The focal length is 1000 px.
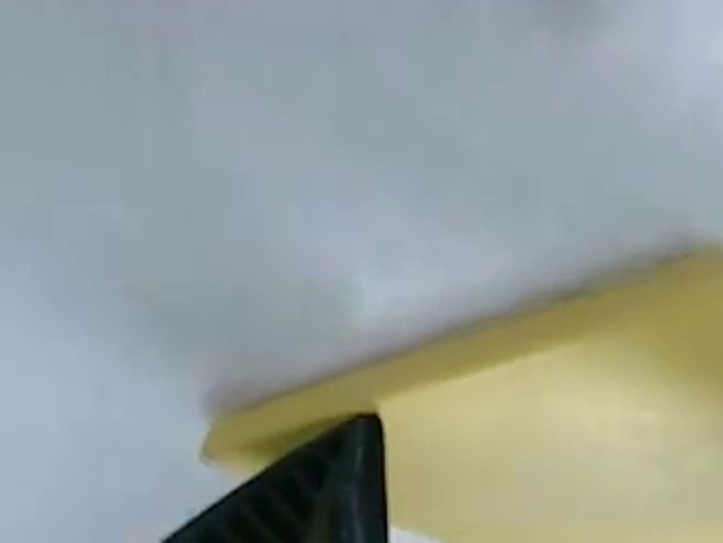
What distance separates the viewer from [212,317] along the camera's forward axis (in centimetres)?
13.0

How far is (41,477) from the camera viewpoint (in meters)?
0.14

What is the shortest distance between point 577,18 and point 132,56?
0.05 metres

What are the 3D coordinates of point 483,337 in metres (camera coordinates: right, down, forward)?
(0.016, 0.008, 0.129)

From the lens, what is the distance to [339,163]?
120mm

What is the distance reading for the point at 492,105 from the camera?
0.383 ft

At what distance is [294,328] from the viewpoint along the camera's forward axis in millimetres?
130

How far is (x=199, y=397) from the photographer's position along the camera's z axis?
5.35 inches

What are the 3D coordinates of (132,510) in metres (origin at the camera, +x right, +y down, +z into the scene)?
(-0.033, 0.034, 0.146)

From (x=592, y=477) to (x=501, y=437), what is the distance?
0.047ft

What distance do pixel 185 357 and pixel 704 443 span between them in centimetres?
7.0

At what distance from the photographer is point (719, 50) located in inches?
4.45

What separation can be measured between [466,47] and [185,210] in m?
0.04

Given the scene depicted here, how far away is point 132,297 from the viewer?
130 mm

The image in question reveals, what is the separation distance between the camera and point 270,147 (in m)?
0.12

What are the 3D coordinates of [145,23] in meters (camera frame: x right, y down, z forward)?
(-0.024, -0.027, 0.115)

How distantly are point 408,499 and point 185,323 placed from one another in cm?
4.0

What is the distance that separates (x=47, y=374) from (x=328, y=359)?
3.7cm
